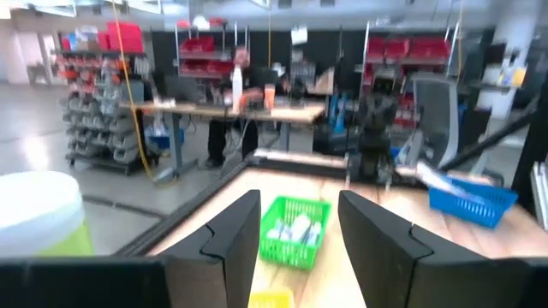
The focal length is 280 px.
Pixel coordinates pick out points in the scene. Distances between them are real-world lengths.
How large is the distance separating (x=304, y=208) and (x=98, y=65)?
3.019m

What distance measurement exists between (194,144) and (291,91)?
5.692 feet

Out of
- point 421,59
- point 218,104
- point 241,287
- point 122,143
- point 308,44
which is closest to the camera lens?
point 241,287

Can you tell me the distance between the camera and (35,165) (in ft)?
10.365

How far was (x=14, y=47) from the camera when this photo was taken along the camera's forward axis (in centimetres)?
465.9

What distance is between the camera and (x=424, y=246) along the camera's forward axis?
0.062 metres

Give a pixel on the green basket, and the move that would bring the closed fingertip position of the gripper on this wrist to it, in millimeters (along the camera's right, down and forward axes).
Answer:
(293, 231), offset (21, 118, 396)

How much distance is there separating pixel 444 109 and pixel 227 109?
161.4 centimetres

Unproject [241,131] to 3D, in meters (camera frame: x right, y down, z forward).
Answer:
(-0.342, -0.250, 2.763)

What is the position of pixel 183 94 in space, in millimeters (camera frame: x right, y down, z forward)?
(-879, -583, 2602)

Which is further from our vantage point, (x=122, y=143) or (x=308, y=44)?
(x=308, y=44)

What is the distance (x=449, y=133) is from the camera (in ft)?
5.569

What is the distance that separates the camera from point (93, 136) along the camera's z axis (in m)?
3.001

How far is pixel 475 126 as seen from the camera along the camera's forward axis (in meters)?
2.998

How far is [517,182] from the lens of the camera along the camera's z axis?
0.667 m

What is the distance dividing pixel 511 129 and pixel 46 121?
5.737m

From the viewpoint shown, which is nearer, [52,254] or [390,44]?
[52,254]

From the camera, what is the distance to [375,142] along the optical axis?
2.392 ft
